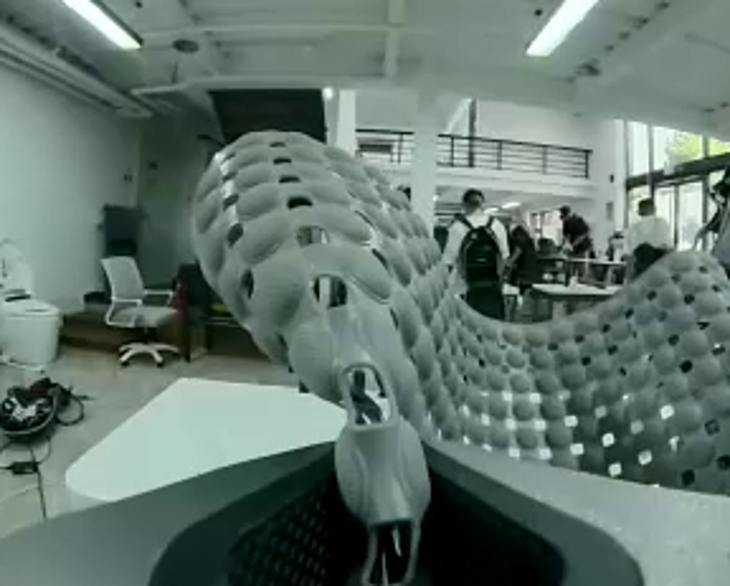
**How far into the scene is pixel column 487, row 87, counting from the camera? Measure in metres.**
3.29 m

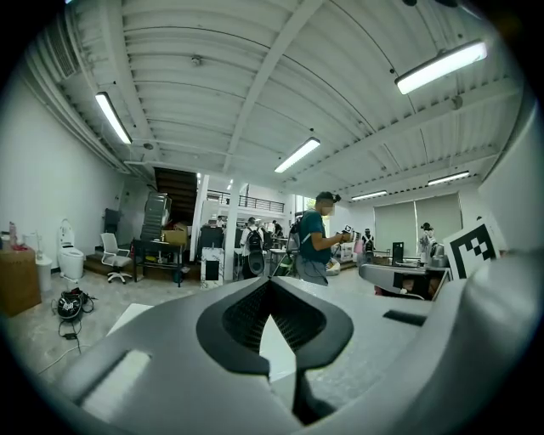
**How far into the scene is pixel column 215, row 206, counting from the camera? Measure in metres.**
4.35 m

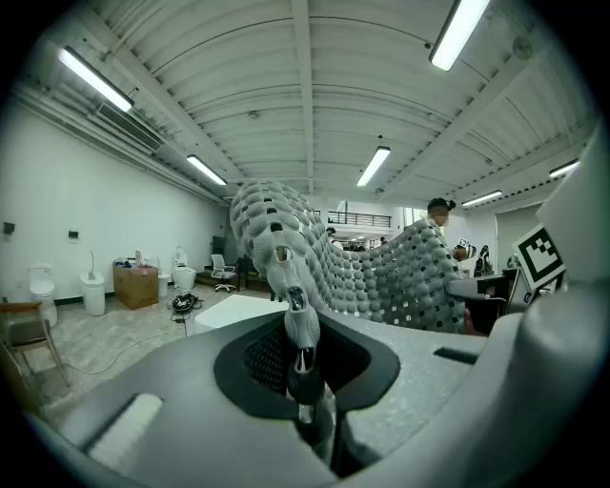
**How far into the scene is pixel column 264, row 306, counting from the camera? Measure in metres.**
1.40 m

